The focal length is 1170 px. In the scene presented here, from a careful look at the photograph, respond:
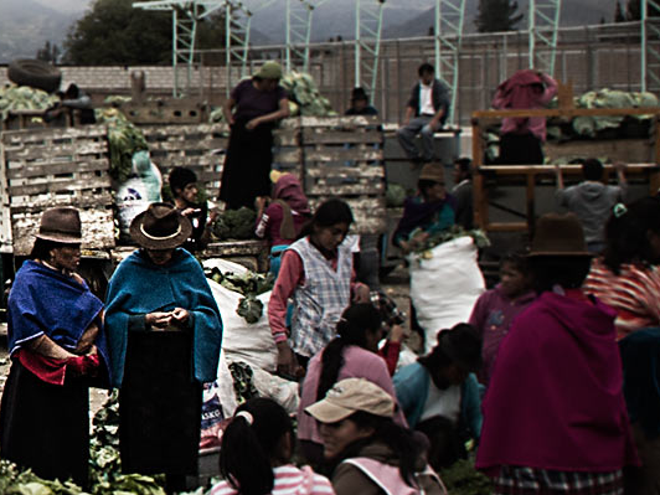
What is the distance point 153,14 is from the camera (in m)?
76.3

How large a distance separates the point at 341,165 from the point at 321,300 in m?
4.85

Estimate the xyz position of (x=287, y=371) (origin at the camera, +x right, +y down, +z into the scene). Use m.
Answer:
(-0.26, 0.74, 7.03)

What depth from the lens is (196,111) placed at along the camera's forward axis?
691 inches

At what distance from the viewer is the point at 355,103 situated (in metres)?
14.1

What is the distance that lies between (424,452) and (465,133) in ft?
64.5

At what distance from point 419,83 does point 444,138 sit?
2.55 ft

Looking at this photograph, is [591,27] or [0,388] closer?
[0,388]

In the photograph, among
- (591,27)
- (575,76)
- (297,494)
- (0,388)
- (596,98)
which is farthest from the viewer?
(575,76)

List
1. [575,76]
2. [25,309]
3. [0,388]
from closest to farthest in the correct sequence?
[25,309] → [0,388] → [575,76]

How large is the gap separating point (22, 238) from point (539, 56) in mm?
19410

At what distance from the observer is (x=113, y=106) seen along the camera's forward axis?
679 inches

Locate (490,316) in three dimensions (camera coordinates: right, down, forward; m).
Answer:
(1.07, 0.46, 7.87)

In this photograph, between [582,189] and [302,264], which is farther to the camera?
[582,189]

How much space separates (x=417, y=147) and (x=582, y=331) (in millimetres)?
10225

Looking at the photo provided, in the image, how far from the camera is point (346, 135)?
12.0m

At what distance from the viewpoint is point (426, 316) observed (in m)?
10.1

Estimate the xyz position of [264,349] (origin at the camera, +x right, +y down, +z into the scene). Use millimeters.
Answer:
(-437, 682, 7871)

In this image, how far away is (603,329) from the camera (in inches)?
168

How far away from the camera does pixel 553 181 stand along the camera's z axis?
11844 millimetres

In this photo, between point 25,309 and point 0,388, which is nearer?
point 25,309

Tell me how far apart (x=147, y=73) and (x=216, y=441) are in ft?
129

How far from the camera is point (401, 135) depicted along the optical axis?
14144mm
